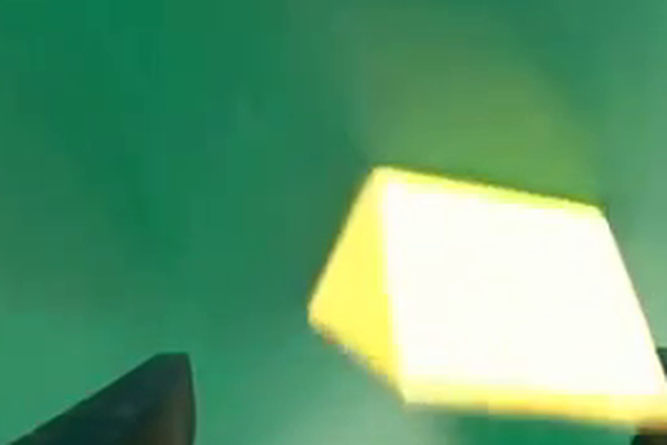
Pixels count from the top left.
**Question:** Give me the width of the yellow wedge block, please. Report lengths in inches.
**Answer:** About 1.7 inches

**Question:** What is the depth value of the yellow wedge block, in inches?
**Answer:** About 3.8 inches

